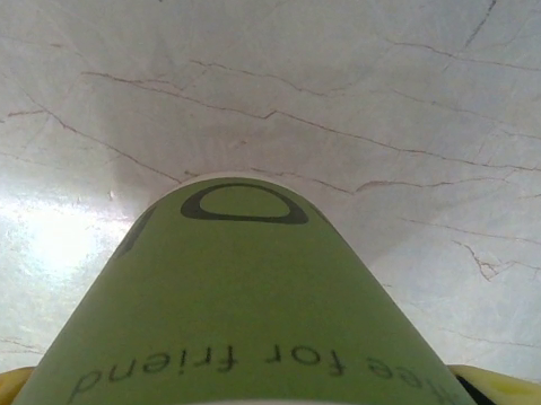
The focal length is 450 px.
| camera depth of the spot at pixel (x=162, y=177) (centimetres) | 12.6 |
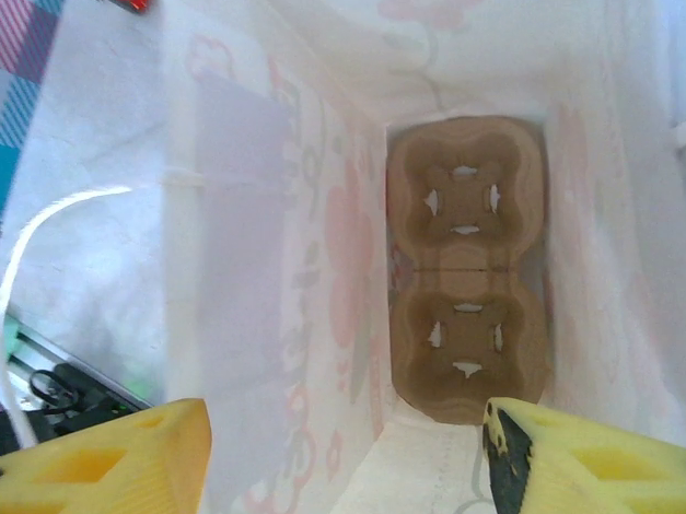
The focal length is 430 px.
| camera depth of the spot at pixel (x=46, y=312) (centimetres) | 48.2 |
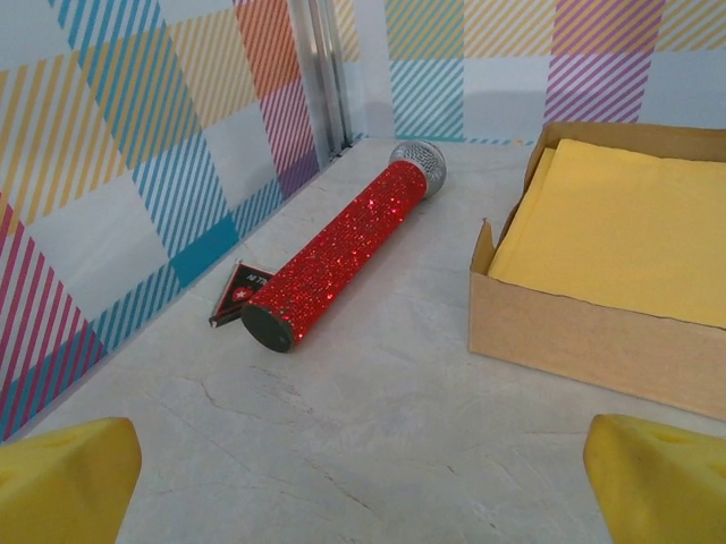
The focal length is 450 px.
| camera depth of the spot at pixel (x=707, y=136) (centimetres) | 30.7 |
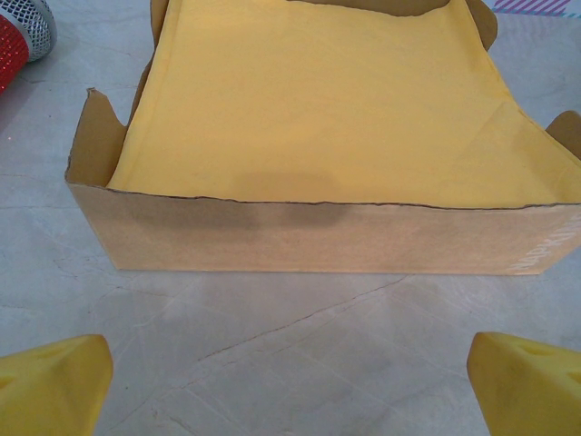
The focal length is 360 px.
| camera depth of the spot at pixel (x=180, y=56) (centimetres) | 20.5 |
